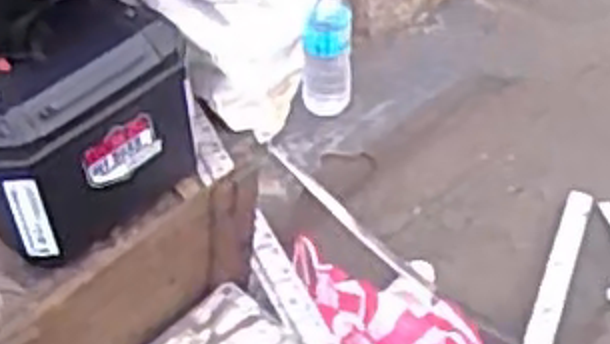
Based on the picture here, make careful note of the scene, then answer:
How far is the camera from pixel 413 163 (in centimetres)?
196.4

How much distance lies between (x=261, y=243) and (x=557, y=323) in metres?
0.45

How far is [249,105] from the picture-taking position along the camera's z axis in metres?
1.88

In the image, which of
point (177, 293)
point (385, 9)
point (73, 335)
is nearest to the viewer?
point (73, 335)

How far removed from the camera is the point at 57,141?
1.48 metres

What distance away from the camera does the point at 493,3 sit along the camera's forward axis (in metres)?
2.17

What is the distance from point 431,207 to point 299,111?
0.27m

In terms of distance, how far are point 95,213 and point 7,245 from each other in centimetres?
14.7

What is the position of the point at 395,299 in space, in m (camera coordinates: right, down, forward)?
(0.132, 0.185, 1.727)

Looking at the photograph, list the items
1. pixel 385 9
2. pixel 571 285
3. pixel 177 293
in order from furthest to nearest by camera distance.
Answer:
pixel 385 9, pixel 571 285, pixel 177 293

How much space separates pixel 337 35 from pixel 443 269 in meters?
0.43

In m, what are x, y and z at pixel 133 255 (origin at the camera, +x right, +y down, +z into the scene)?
(-0.213, 0.103, 1.470)

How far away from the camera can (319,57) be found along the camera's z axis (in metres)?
1.85

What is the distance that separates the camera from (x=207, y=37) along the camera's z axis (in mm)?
1811

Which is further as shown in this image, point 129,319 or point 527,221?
point 527,221

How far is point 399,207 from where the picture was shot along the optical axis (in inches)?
76.27

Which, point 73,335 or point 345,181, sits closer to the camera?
point 73,335

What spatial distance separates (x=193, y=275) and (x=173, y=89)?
0.838 feet

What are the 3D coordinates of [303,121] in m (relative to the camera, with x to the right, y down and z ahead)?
(-0.003, -0.085, 1.955)

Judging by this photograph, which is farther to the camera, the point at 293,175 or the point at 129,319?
the point at 293,175

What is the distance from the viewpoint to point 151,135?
63.84 inches

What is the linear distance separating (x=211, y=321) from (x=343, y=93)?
0.49 metres

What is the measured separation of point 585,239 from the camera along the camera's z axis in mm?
1822
